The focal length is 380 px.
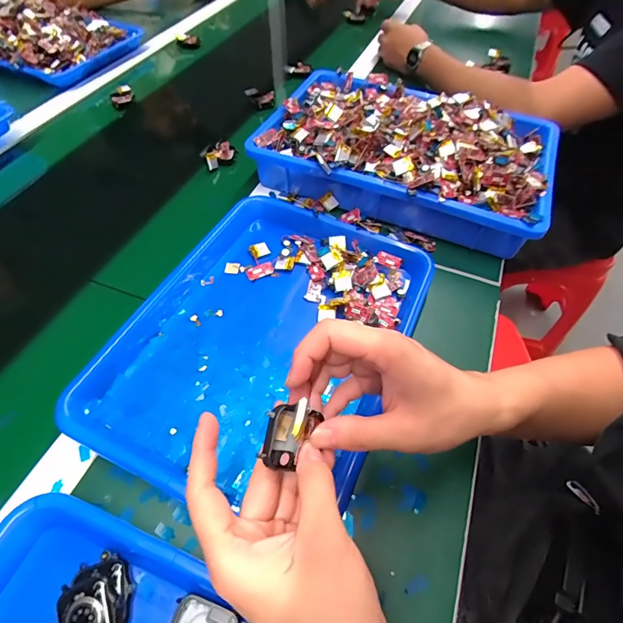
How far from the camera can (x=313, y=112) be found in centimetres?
50.8

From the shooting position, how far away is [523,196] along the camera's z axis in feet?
1.462

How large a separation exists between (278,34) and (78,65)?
0.755 m

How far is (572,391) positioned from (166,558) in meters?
0.321

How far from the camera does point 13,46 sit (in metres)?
0.664

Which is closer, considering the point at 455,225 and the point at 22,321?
the point at 455,225

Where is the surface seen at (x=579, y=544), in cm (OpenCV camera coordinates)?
(24.1, 20.9, 34.5)

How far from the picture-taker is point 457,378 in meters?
0.243

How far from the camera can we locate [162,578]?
0.888 ft

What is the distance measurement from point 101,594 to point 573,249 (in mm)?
936

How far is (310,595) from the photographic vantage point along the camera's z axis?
0.182 metres

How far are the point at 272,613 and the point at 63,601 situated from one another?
0.165 metres

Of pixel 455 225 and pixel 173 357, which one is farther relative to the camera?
pixel 455 225

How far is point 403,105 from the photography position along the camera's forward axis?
533mm

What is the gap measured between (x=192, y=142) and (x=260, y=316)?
3.726 feet

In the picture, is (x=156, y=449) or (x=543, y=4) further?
(x=543, y=4)

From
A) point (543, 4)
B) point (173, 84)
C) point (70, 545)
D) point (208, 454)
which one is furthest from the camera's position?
point (173, 84)

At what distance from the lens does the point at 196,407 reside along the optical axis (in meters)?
0.343

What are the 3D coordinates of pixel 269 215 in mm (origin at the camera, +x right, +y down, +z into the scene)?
(-53, -121, 483)

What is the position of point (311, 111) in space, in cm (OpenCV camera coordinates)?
(0.0, -26.5, 50.8)

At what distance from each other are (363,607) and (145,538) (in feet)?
0.538

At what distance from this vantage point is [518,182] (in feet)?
1.467

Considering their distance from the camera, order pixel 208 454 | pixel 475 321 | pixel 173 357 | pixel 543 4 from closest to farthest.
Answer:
pixel 208 454 < pixel 173 357 < pixel 475 321 < pixel 543 4
